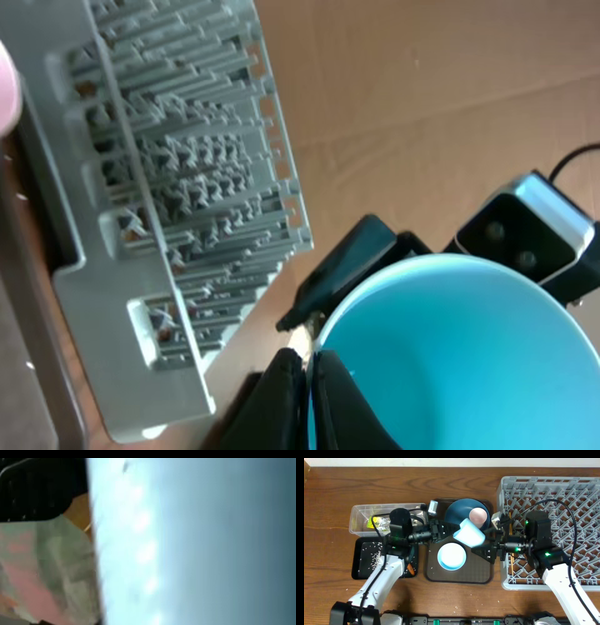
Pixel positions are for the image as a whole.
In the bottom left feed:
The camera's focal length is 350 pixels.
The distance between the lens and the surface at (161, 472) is 7.1 centimeters.
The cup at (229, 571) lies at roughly 6.2 centimeters from the camera.
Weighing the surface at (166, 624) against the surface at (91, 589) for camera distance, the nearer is the surface at (166, 624).
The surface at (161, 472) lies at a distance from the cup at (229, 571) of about 2.4 centimeters.
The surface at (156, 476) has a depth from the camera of 7.1 centimeters.
